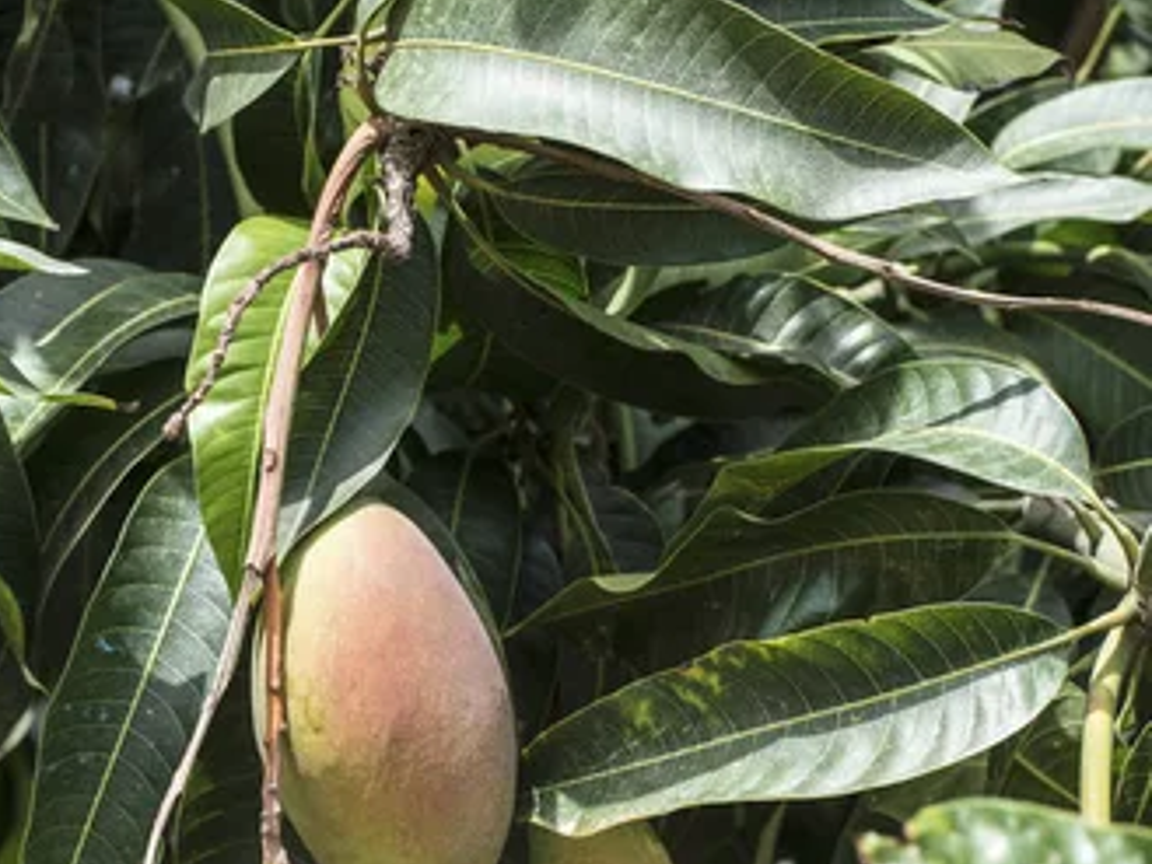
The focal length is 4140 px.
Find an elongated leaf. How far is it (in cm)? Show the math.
Position in the image: (670, 89)
Opposite edges: (397, 19), (999, 180)
Span in the image = √((999 − 397)² + (180 − 19)²) = 623 px
Actual span ≈ 15.2 cm
Distance from the camera = focal length × actual span / span in the image = 4140 × 15.2 / 623 = 101.0 cm
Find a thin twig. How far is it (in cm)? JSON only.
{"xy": [257, 536], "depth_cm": 96.6}
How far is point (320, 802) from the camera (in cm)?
98.8
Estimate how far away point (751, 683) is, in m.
1.039
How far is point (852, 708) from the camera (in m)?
1.039
